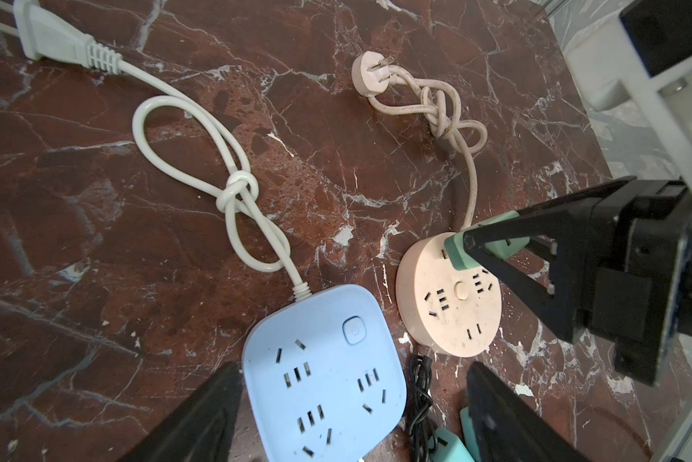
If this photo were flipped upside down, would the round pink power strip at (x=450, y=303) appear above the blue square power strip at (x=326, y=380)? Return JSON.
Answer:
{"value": "no"}
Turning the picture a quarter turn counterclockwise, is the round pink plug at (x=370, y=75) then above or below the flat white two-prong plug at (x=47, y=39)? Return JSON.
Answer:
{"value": "above"}
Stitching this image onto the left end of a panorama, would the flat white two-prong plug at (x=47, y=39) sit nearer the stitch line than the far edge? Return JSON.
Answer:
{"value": "no"}
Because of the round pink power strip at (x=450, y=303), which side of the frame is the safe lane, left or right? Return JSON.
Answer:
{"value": "left"}
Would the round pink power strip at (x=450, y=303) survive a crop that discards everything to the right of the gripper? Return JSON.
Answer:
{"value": "no"}
